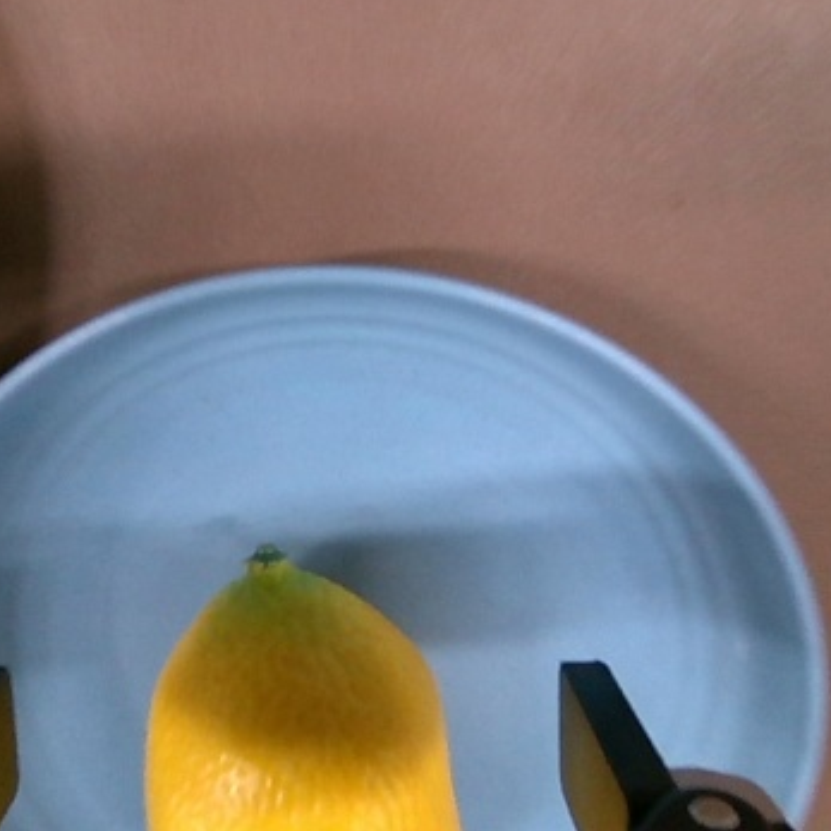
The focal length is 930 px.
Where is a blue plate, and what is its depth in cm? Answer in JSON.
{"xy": [449, 449], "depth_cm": 19.4}
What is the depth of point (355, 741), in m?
0.160
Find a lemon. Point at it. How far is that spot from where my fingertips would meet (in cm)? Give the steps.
Where the fingertips would meet: pixel (289, 676), depth ≈ 16.4 cm
Lemon: pixel (300, 755), depth ≈ 15.8 cm
Ahead = object depth - fingertip depth = 15.8 - 16.4 = -0.6 cm
Right of the fingertips ≈ 0.2 cm
Down from the fingertips ≈ 1.2 cm
Straight-line distance = √(ahead² + right² + down²) = √((-0.6)² + 0.2² + 1.2²) = 1.4 cm
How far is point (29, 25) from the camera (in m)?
0.186
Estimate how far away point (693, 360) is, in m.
0.198
